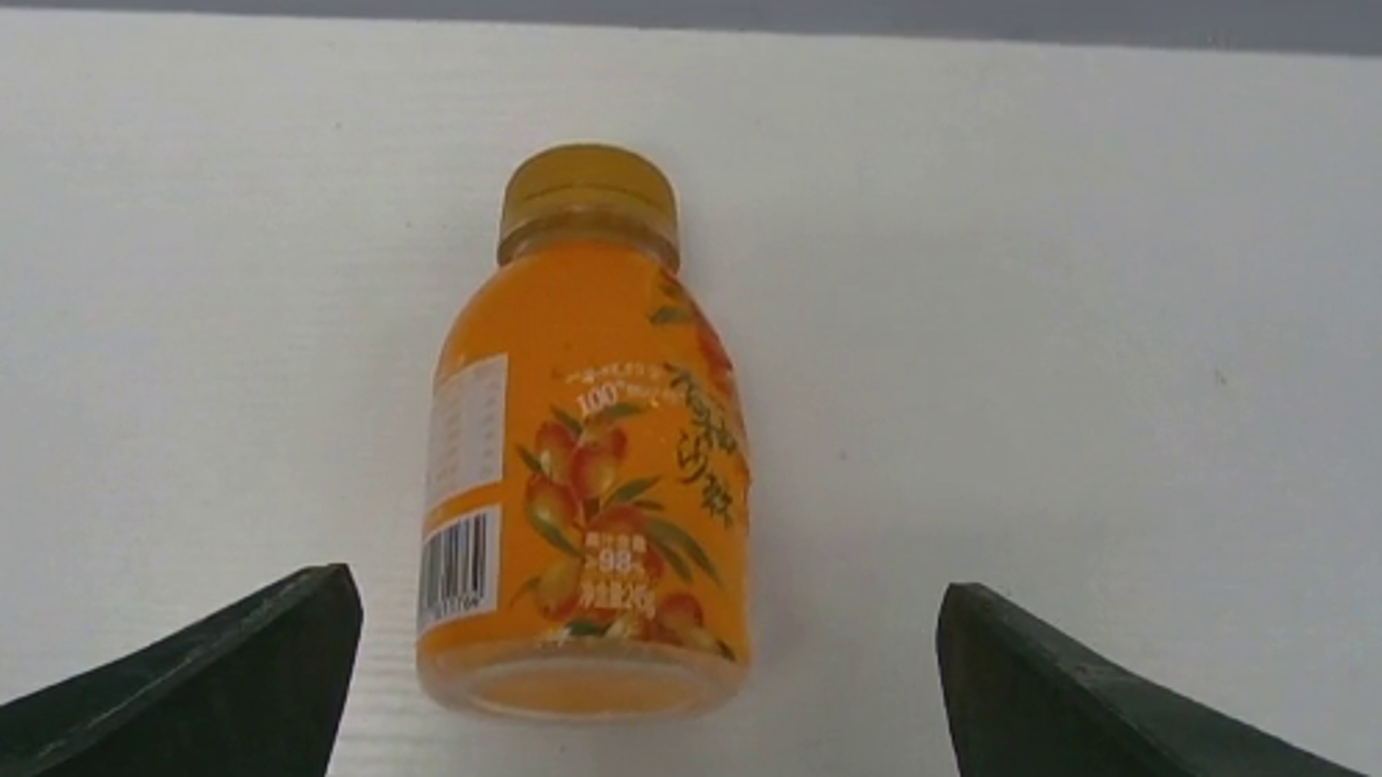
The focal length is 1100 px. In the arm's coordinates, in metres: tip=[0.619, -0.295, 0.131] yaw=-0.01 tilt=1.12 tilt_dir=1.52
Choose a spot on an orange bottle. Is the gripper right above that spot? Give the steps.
Orange bottle: at (586, 520)
Where the gripper would land: (633, 623)
Error right in the image ≈ -0.008 m
Error up in the image ≈ 0.018 m
Image right, in the arm's axes = (cos(yaw), sin(yaw)) = (cos(-0.01), sin(-0.01)) = (1.000, -0.010)
Image up, in the arm's axes = (-sin(yaw), cos(yaw)) = (0.010, 1.000)
Move = error right × image right + error up × image up = -0.008 × (1.000, -0.010) + 0.018 × (0.010, 1.000) = (-0.008, 0.018) m
New position = tip + move = (0.619, -0.295) + (-0.008, 0.018) = (0.611, -0.277) m
Length of the move = √((-0.008)² + 0.018²) = 0.01970 m
Lined up (within 0.02 m)? 0.01970 < 0.02, so yes
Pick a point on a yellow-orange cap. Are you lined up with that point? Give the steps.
Yellow-orange cap: at (611, 184)
Where the gripper would land: (633, 623)
Error right in the image ≈ -0.005 m
Error up in the image ≈ 0.097 m
Image right, in the arm's axes = (cos(yaw), sin(yaw)) = (cos(-0.01), sin(-0.01)) = (1.000, -0.010)
Image up, in the arm's axes = (-sin(yaw), cos(yaw)) = (0.010, 1.000)
Move = error right × image right + error up × image up = -0.005 × (1.000, -0.010) + 0.097 × (0.010, 1.000) = (-0.004, 0.097) m
New position = tip + move = (0.619, -0.295) + (-0.004, 0.097) = (0.615, -0.198) m
Length of the move = √((-0.004)² + 0.097²) = 0.097 m
Lined up (within 0.02 m)? 0.097 ≥ 0.02, so no
